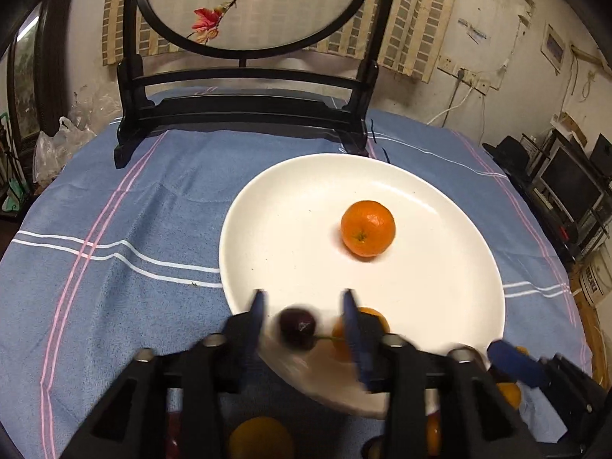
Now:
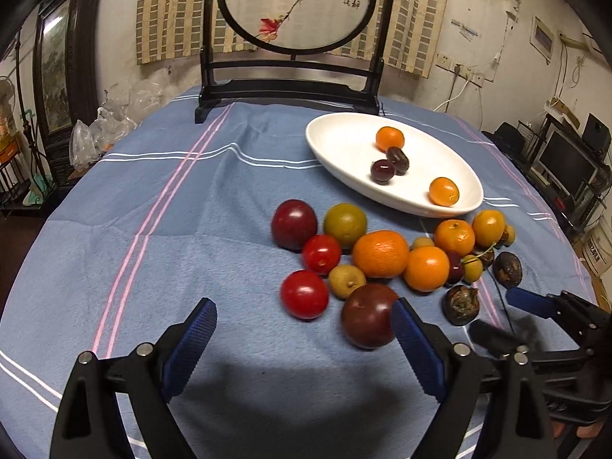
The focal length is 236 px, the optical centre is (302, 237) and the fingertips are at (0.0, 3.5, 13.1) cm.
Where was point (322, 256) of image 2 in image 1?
out of view
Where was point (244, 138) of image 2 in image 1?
[149, 217]
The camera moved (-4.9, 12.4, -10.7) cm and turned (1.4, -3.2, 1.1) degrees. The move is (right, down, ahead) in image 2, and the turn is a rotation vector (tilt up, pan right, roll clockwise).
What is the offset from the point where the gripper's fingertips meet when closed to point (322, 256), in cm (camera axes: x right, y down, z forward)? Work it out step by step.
Match in image 1: out of view, so can't triangulate
Estimated depth ≈ 16.2 cm
Right of the camera = (x − centre x) × depth ÷ focal length = (322 − 302) × 16.2 ÷ 236 = 1.4 cm
Down from the camera = (y − centre y) × depth ÷ focal length = (256 − 237) × 16.2 ÷ 236 = 1.3 cm
Offset = (right, down, depth) − fingertips = (1.4, 1.3, 16.2) − (0.0, 3.5, 13.1) = (1.4, -2.2, 3.1) cm
Between the fingers? no
